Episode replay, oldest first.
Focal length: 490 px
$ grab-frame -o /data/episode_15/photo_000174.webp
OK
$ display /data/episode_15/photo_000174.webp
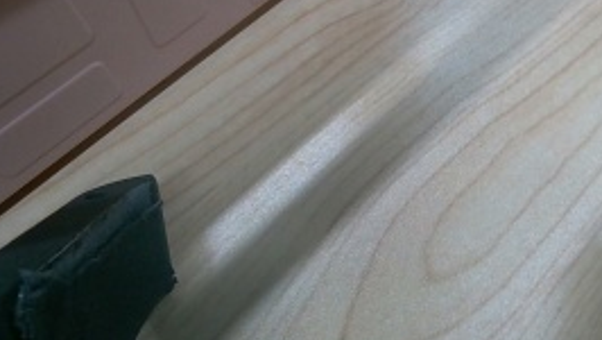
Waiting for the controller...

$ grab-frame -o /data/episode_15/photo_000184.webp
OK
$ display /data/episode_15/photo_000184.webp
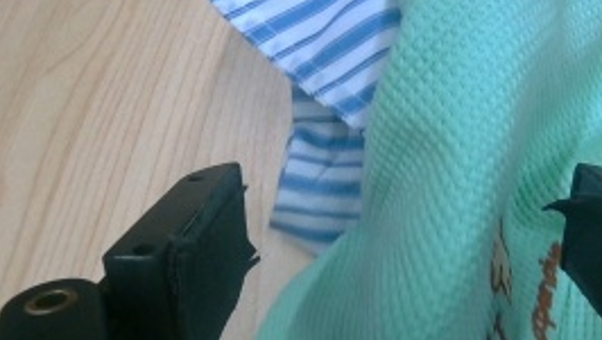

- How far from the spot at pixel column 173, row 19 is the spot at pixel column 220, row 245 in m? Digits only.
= 0.127
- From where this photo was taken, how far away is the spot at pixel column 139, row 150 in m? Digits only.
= 0.184
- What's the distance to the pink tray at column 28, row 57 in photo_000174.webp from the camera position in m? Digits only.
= 0.089
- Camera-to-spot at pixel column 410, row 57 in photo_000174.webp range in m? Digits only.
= 0.115
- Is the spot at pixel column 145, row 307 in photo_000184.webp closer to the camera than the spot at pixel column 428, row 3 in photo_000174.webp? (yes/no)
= Yes.
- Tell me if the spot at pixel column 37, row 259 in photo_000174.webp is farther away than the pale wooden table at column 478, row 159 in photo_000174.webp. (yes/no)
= No.
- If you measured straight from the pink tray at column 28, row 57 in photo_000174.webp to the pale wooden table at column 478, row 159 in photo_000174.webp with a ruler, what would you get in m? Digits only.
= 0.085
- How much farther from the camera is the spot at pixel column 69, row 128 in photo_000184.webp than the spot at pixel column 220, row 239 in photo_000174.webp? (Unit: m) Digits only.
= 0.093
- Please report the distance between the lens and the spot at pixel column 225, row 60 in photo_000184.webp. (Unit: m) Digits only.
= 0.184
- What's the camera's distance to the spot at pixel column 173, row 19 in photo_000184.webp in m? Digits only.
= 0.194
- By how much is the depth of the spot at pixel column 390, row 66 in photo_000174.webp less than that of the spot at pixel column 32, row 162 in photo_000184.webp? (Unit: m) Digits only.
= 0.080
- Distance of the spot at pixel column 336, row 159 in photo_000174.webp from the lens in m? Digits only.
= 0.106
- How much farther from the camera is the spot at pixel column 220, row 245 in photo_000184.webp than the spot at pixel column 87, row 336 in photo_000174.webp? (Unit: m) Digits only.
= 0.026
